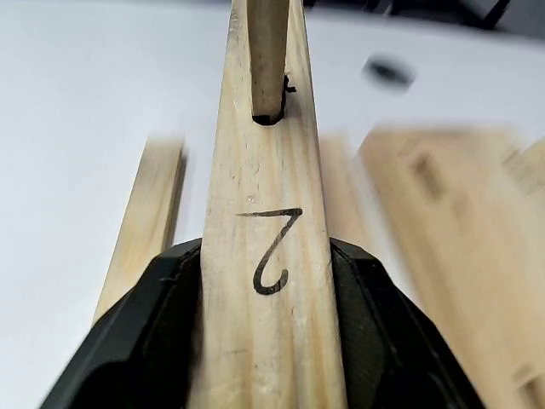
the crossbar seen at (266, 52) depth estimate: 7.9 centimetres
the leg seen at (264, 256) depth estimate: 7.8 centimetres
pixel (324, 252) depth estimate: 7.9 centimetres
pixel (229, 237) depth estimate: 8.2 centimetres
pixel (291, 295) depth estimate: 7.3 centimetres
